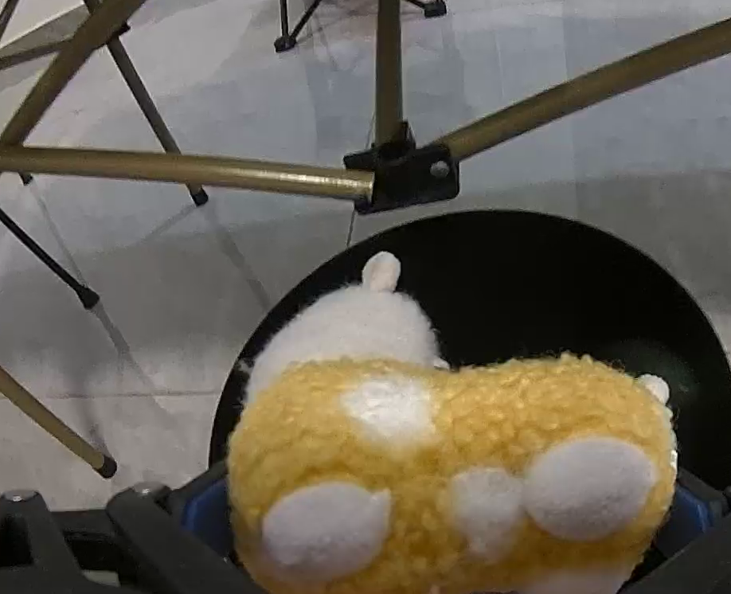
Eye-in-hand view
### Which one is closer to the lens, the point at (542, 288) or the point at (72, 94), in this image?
Closer: the point at (542, 288)

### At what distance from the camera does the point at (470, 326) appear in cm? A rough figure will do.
Roughly 34 cm.

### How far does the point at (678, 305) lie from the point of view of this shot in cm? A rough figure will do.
23 cm or so.

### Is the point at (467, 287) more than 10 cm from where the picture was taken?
Yes.

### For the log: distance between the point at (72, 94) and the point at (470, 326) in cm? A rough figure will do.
Somewhere around 154 cm.

